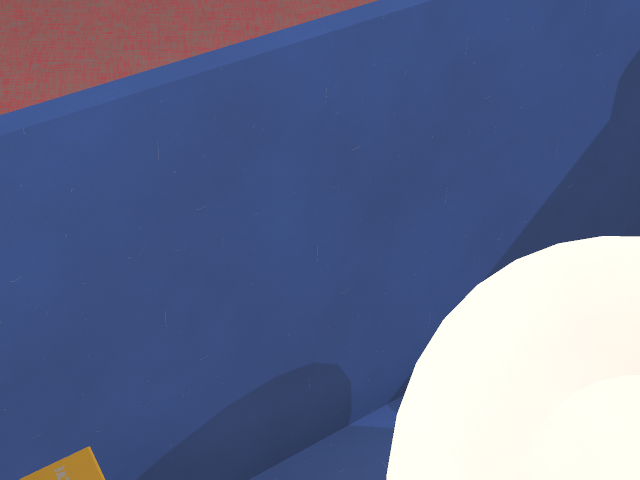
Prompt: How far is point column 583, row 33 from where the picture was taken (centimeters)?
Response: around 52.1 centimeters

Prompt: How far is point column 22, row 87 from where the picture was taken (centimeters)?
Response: around 208.9 centimeters

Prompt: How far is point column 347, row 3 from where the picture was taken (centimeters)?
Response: around 244.1 centimeters

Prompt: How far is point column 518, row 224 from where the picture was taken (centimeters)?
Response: around 56.8 centimeters

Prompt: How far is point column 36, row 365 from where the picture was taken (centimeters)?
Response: around 40.9 centimeters

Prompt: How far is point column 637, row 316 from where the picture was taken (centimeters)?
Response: around 49.1 centimeters

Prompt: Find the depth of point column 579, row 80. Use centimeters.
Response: around 53.8 centimeters

